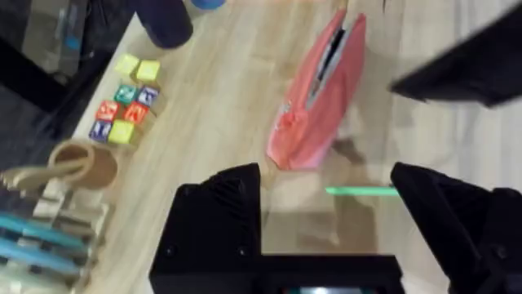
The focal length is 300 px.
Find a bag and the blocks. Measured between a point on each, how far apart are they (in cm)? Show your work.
Bag: at (317, 97), depth ≈ 33.6 cm
Blocks: at (134, 113), depth ≈ 42.2 cm
Offset across the image ≈ 24.2 cm
Depth offset = 42.2 - 33.6 = 8.6 cm
Distance = √(offset across the image² + depth offset²) = √(24.2² + 8.6²) = 25.7 cm
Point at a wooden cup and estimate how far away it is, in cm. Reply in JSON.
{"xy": [102, 168], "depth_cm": 39.2}
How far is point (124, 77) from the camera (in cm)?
46.2
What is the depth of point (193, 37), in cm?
49.9
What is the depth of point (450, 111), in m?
0.42
